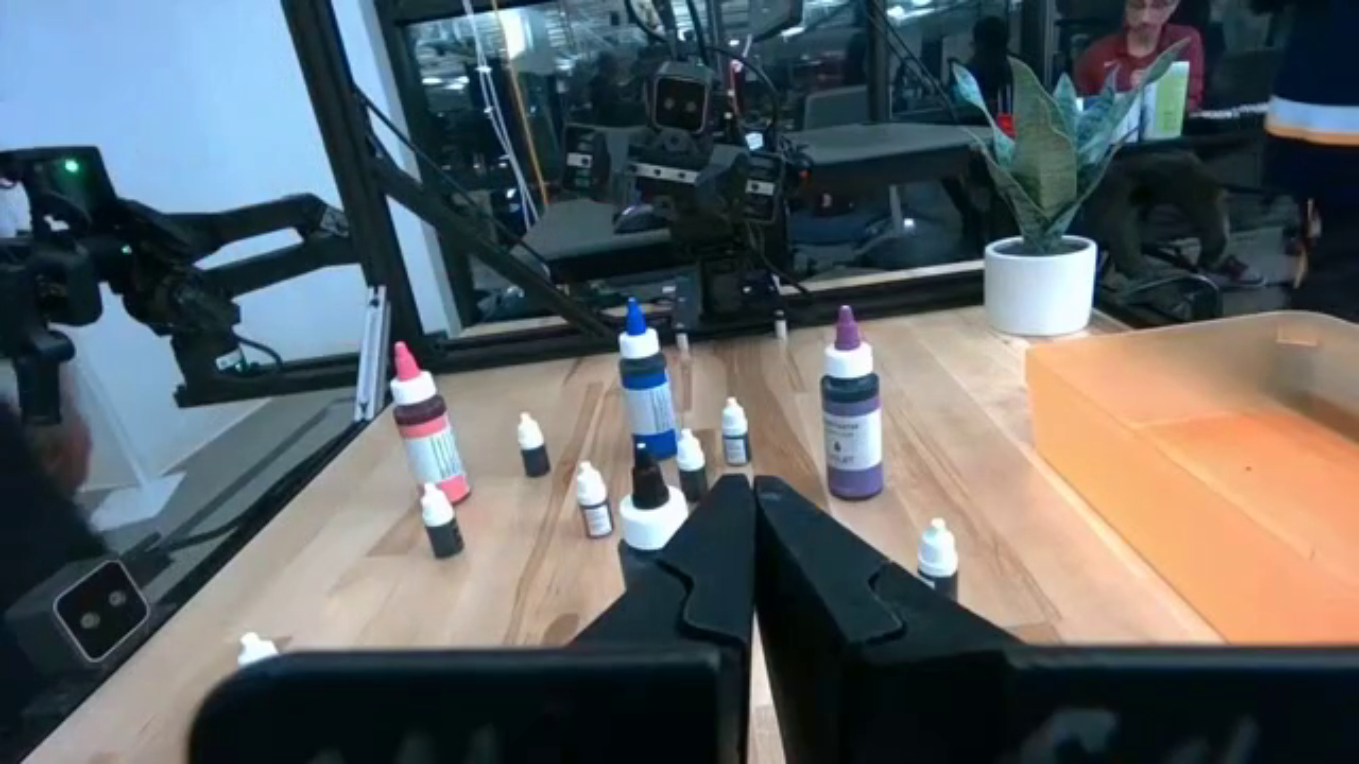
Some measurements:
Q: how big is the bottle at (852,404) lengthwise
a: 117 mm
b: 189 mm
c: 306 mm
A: a
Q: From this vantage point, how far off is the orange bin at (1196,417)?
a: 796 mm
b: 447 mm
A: b
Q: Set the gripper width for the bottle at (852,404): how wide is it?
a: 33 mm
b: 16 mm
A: a
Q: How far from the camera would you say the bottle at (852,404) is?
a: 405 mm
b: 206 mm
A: a
